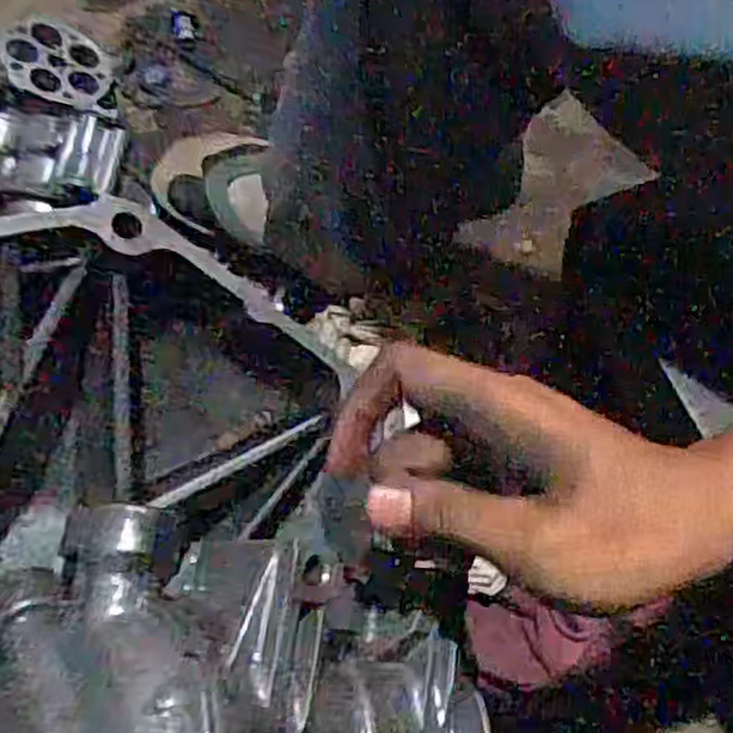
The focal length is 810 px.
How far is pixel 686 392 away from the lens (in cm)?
46.1

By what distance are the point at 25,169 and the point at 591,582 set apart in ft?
2.103

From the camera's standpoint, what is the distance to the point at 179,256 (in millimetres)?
401

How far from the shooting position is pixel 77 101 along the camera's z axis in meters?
0.790

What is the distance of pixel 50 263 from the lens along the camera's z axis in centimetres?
38.8

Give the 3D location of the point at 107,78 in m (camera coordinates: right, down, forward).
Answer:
(-0.219, -0.264, 0.808)

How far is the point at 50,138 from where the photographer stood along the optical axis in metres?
0.743

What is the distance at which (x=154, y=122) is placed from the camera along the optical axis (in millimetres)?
790

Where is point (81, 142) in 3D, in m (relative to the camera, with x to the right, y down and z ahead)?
(-0.203, -0.173, 0.687)

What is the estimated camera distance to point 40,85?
780 millimetres

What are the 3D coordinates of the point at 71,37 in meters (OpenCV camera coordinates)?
(-0.248, -0.297, 0.803)

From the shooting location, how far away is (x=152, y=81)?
0.814 meters

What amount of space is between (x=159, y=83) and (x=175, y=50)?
0.046m

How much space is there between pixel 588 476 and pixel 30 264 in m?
0.258

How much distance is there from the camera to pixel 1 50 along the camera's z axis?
0.773m
